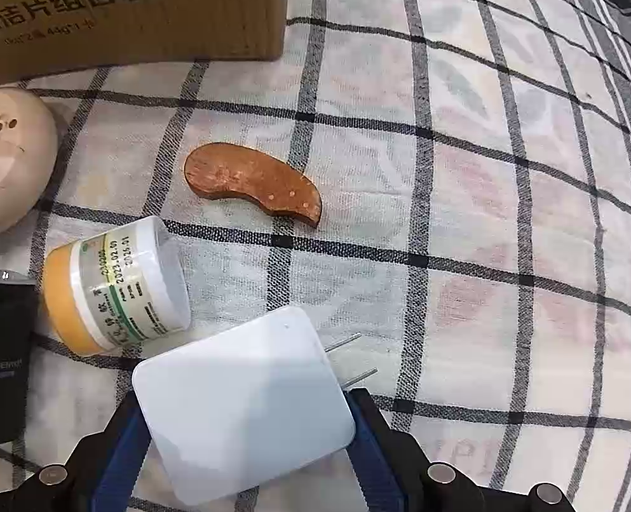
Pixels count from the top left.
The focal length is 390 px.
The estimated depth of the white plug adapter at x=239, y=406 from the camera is 9.5 cm.
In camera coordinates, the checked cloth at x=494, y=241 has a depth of 15.9 cm.
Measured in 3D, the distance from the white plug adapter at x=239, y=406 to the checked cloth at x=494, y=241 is 12.6 cm.
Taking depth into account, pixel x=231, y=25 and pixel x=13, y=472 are 21.6 cm apart.
